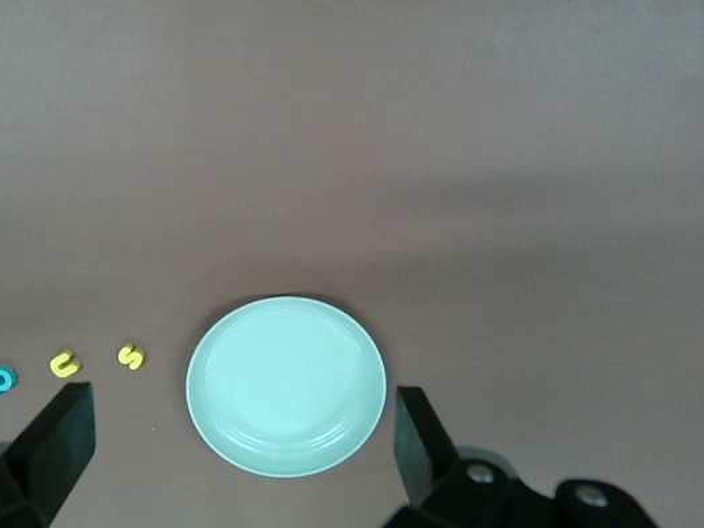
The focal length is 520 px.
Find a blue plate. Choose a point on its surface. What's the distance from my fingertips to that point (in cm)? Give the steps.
Where the fingertips would meet: at (249, 398), depth: about 16.4 cm
Blue plate: at (287, 378), depth: about 52.7 cm
Forward = object depth - fingertip depth = 52.7 - 16.4 = 36.3 cm
Right of the fingertips: about 1.5 cm
Down from the fingertips: about 11.2 cm
Distance = sqrt(forward^2 + right^2 + down^2) = sqrt(36.3^2 + 1.5^2 + 11.2^2) = 38.0 cm
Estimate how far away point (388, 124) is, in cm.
47.9
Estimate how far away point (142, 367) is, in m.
0.527
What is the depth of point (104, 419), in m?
0.539
